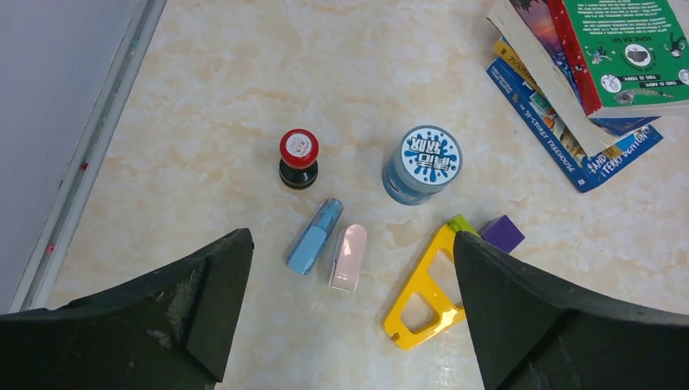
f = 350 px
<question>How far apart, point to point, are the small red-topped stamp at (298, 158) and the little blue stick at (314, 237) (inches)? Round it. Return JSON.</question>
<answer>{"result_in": 3}</answer>
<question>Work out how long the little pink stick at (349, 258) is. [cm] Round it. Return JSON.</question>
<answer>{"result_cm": 6}</answer>
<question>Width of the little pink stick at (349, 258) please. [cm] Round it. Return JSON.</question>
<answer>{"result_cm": 3}</answer>
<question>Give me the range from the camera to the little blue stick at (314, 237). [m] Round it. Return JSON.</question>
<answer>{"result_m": 0.35}</answer>
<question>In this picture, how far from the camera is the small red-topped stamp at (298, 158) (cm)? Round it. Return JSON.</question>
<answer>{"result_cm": 31}</answer>
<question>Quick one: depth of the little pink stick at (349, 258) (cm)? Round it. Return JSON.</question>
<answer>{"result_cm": 33}</answer>
